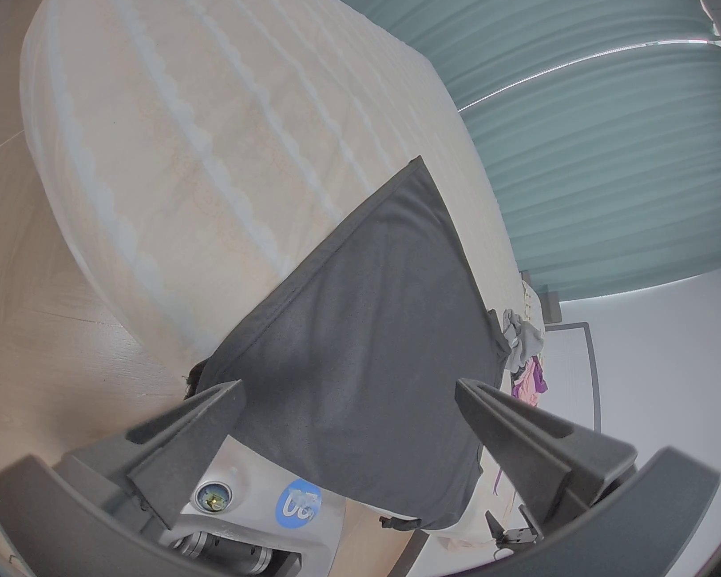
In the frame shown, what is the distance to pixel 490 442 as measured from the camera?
2.64 inches

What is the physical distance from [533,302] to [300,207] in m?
1.647

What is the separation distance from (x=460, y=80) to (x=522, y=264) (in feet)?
4.726

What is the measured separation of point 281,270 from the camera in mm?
168

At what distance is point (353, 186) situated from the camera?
24.1cm

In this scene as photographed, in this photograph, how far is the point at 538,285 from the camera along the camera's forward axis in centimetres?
172.4

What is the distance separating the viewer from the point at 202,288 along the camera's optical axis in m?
0.126

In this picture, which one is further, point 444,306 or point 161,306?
point 444,306

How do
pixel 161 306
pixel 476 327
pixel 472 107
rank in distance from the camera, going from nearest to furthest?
pixel 161 306, pixel 476 327, pixel 472 107

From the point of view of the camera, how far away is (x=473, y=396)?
0.266 ft

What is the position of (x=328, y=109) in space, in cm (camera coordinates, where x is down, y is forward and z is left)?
(-21.1, 22.5, 3.6)

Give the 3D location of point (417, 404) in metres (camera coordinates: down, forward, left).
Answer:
(0.145, 0.269, -0.071)

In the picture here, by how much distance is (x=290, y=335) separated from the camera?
0.162 metres

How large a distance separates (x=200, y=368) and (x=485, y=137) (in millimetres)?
1748

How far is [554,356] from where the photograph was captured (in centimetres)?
132.3

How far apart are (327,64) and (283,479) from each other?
0.476 metres

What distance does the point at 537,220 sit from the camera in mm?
1380

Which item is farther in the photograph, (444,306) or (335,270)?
(444,306)

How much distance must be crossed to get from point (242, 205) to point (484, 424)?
0.186 m

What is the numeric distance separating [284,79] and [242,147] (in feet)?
0.380

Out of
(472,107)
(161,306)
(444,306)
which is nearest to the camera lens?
(161,306)

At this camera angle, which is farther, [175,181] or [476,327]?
[476,327]

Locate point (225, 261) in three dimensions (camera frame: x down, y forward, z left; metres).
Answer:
(-0.017, 0.137, 0.089)
